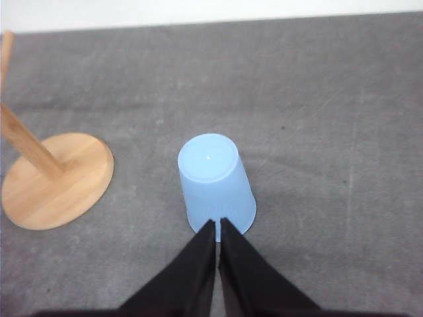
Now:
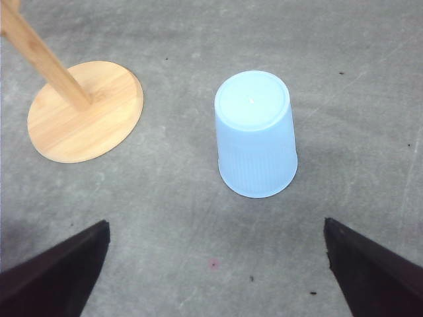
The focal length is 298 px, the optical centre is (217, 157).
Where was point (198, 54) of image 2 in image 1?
[162, 121]
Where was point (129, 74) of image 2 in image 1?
[99, 143]
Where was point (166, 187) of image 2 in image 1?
[140, 242]
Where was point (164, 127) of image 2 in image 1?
[134, 187]
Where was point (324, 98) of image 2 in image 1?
[271, 149]
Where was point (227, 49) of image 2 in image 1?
[186, 115]
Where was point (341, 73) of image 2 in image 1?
[282, 128]
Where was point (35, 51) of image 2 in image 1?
[14, 130]
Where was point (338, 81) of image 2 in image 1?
[281, 134]
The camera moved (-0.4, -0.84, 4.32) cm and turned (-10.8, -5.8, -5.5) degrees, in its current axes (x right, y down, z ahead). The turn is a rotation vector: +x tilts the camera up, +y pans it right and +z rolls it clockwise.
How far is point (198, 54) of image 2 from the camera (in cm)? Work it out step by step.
Match in image 1: (162, 121)
Lens distortion: small
With the camera's turn undone = (162, 121) rotated by (10.8, 5.8, 5.5) degrees = (198, 59)
Disparity in y = 59 - 54 = 5 px, too small to triangulate
Depth: about 40.5 cm
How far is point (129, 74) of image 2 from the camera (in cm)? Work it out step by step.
Match in image 1: (99, 143)
Lens distortion: small
With the camera's turn undone = (99, 143) rotated by (10.8, 5.8, 5.5) degrees = (134, 77)
Disparity in x = 134 - 129 = 5 px, too small to triangulate
Depth: about 38.9 cm
